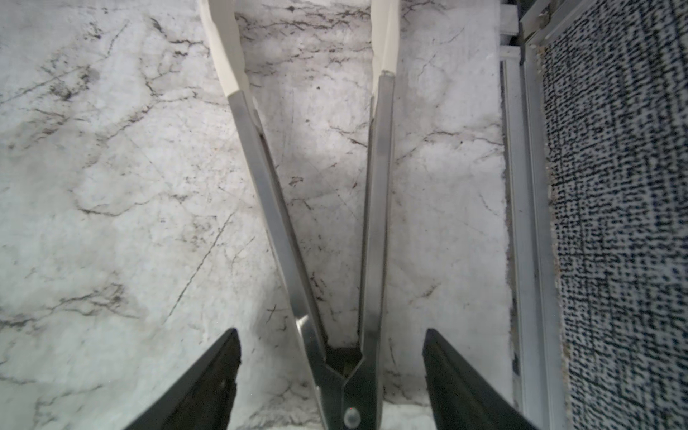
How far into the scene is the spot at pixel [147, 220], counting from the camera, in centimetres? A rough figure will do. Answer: 11
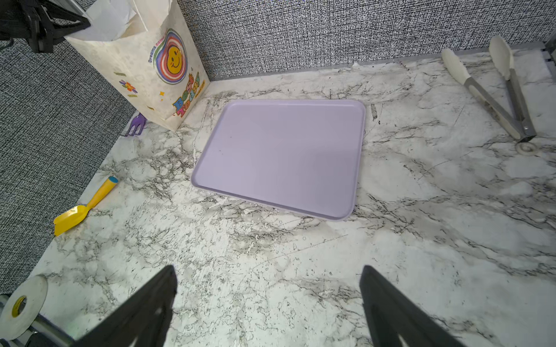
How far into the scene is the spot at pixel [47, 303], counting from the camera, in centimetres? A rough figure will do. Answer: 46
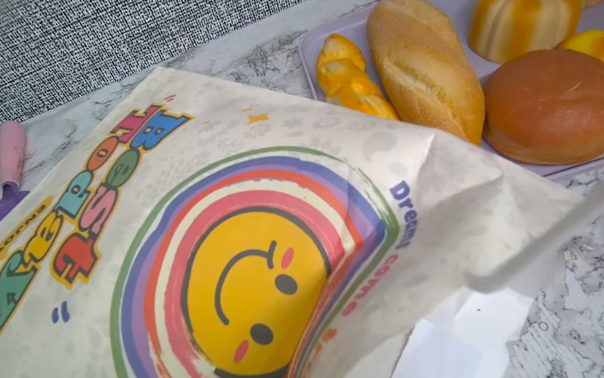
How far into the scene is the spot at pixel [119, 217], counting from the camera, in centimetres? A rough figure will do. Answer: 16
